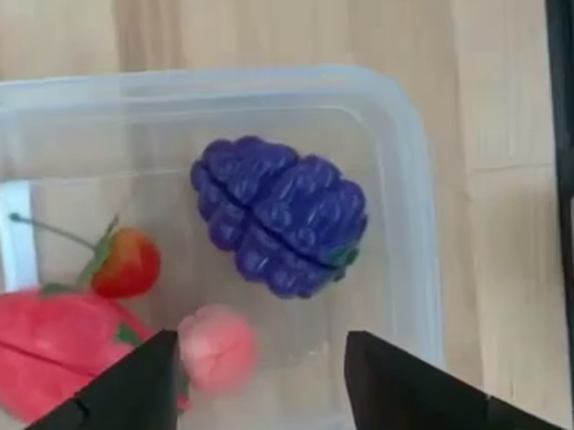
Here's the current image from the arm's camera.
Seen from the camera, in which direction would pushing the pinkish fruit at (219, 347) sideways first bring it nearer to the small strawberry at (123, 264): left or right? Left
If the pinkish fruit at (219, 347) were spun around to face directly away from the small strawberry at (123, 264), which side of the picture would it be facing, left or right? Right
